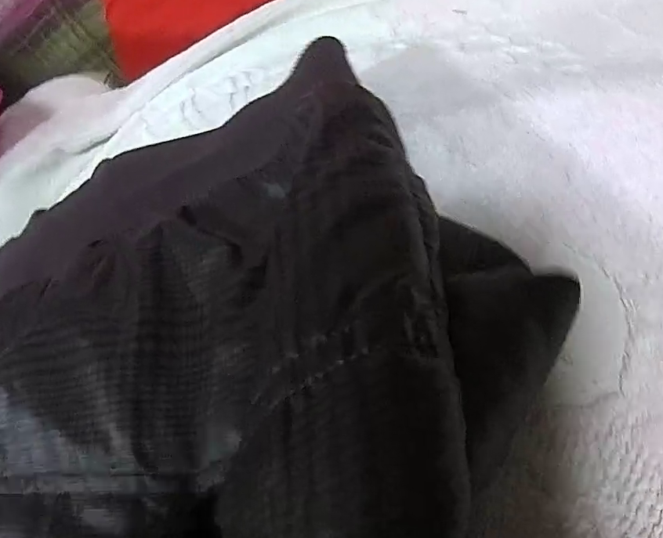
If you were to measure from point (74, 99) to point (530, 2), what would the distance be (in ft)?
1.353

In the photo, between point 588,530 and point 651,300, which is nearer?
point 588,530

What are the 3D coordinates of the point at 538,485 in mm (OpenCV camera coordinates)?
(54, 52, 106)

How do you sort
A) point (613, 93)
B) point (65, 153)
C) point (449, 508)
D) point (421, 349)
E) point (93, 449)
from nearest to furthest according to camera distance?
point (449, 508) → point (421, 349) → point (93, 449) → point (613, 93) → point (65, 153)

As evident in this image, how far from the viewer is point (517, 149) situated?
163 millimetres

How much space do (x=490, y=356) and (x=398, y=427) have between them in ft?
0.126

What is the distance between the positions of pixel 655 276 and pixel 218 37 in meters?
0.353

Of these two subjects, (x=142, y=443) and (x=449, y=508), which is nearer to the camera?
(x=449, y=508)

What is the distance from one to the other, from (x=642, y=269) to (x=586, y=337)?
30 mm

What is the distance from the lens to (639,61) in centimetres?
16.1

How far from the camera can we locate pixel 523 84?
0.180 meters

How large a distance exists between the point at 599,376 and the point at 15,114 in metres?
0.536

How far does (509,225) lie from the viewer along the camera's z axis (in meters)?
0.149

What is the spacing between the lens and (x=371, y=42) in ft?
0.813

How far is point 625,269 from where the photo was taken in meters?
0.127

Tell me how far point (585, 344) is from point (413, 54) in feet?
0.544

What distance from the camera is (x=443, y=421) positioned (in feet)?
0.305

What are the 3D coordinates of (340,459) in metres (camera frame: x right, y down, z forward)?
(0.002, 0.036, 0.088)

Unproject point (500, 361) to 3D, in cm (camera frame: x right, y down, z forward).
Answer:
(4.3, 2.2, 11.5)

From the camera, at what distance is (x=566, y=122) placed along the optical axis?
0.161 meters

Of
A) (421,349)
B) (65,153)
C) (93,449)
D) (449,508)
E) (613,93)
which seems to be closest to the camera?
(449,508)

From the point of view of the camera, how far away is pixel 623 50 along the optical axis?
16.8cm
